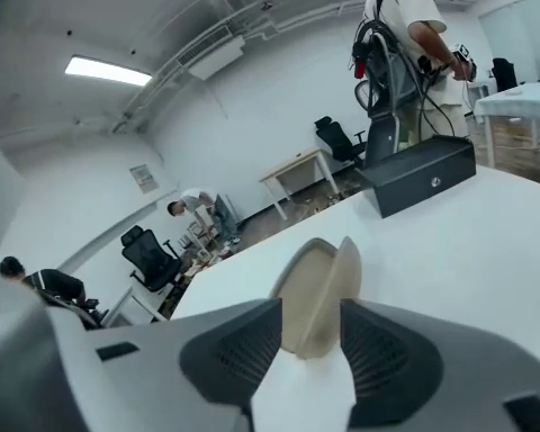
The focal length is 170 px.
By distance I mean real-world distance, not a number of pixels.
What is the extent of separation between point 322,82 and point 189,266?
13.402 feet

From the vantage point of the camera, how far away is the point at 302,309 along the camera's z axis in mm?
202

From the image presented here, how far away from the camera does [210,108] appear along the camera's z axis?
3041 millimetres

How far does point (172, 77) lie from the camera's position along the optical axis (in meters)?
2.368

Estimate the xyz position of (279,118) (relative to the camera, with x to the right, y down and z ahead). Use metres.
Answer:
(0.126, -1.816, 2.945)

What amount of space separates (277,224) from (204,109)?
8.799ft

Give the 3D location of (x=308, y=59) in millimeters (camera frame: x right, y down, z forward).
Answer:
(572, -2889, 2411)

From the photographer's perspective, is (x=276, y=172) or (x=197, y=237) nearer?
(x=276, y=172)

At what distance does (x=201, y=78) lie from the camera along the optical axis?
8.410ft

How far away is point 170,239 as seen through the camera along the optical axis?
10.335 ft

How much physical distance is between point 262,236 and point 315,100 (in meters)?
2.606

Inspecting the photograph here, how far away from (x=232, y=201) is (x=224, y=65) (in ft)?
8.804

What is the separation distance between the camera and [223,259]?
9.279 ft

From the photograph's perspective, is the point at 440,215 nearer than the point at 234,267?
Yes

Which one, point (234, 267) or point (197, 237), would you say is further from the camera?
point (197, 237)

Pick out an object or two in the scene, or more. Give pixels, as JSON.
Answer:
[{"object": "case", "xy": [317, 278]}]

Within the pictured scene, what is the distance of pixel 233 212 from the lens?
384.4 cm

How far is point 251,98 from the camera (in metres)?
2.873
